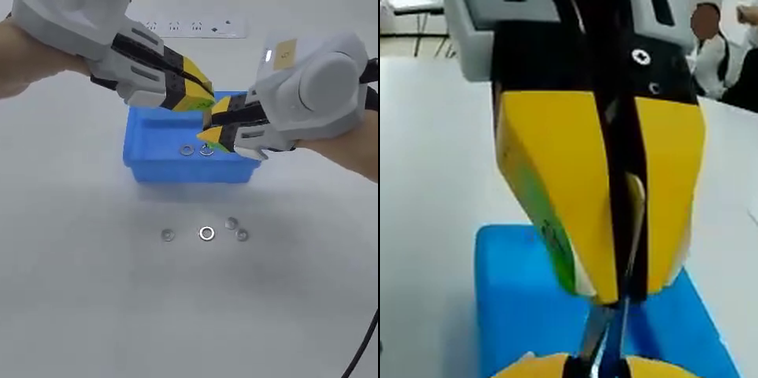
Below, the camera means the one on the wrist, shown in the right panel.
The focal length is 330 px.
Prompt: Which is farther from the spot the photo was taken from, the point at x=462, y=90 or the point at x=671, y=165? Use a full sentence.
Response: Between the point at x=462, y=90 and the point at x=671, y=165, the greater distance from the camera belongs to the point at x=462, y=90.

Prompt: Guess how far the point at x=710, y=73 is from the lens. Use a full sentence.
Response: The camera sees the point at x=710, y=73 at a depth of 2004 millimeters.

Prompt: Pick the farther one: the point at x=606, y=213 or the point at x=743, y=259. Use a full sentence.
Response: Of the point at x=606, y=213 and the point at x=743, y=259, the one farther from the camera is the point at x=743, y=259.

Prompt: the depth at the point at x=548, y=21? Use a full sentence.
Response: The point at x=548, y=21 is at a depth of 78 millimeters.

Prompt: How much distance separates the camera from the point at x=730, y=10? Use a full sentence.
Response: From the viewpoint of this photo, the point at x=730, y=10 is 3500 millimeters away.

